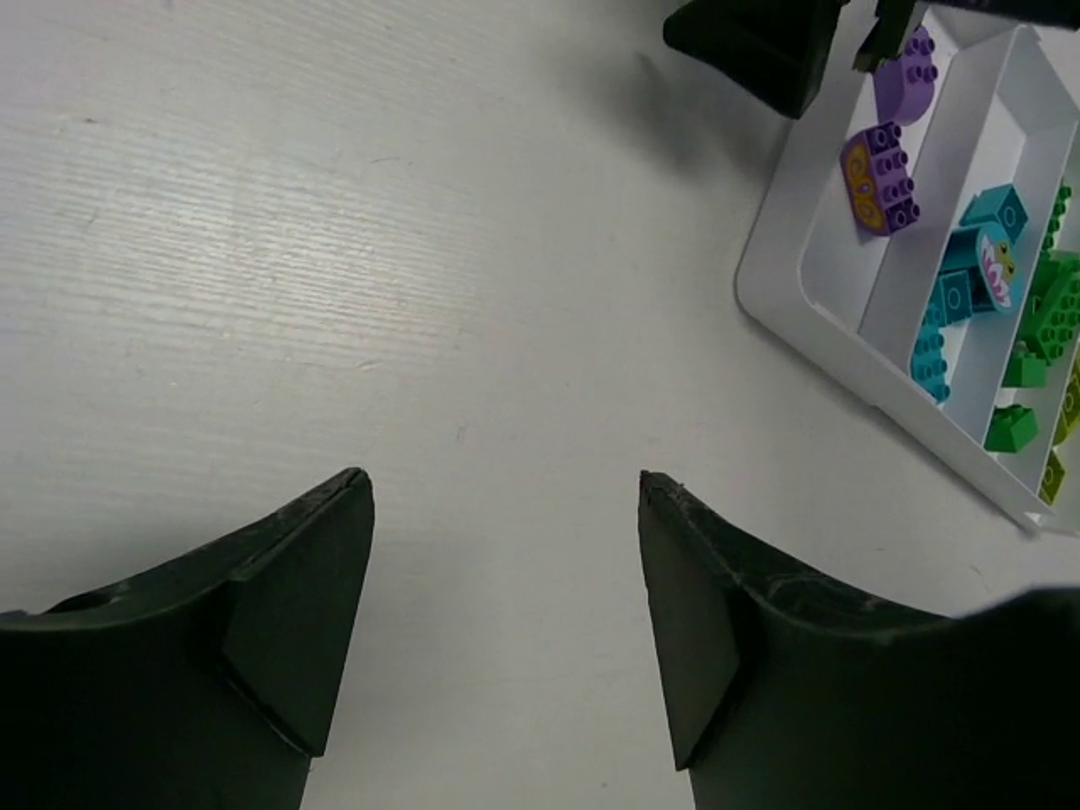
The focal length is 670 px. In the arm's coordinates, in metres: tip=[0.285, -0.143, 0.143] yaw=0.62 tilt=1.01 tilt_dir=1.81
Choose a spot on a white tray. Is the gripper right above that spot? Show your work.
White tray: pixel (841, 294)
Spot straight below the gripper: (348, 459)
Offset right in the image ≈ 0.291 m
Offset up in the image ≈ 0.093 m
Image right, in the arm's axes = (cos(yaw), sin(yaw)) = (cos(0.62), sin(0.62)) = (0.814, 0.581)
Image up, in the arm's axes = (-sin(yaw), cos(yaw)) = (-0.581, 0.814)
Move = offset right · image right + offset up · image up = 0.291 · (0.814, 0.581) + 0.093 · (-0.581, 0.814) = (0.183, 0.245) m
New position = tip + move = (0.285, -0.143) + (0.183, 0.245) = (0.468, 0.102) m
Distance to move = √(0.183² + 0.245²) = 0.306 m
Lined up (within 0.02 m)? 0.306 ≥ 0.02, so no
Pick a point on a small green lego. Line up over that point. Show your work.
Small green lego: pixel (1015, 426)
Spot straight below the gripper: (348, 459)
Offset right in the image ≈ 0.432 m
Offset up in the image ≈ 0.013 m
Image right, in the arm's axes = (cos(yaw), sin(yaw)) = (cos(0.62), sin(0.62)) = (0.814, 0.581)
Image up, in the arm's axes = (-sin(yaw), cos(yaw)) = (-0.581, 0.814)
Move = offset right · image right + offset up · image up = 0.432 · (0.814, 0.581) + 0.013 · (-0.581, 0.814) = (0.344, 0.262) m
New position = tip + move = (0.285, -0.143) + (0.344, 0.262) = (0.629, 0.119) m
Distance to move = √(0.344² + 0.262²) = 0.432 m
Lined up to begin with (within 0.02 m)? 0.432 ≥ 0.02, so no
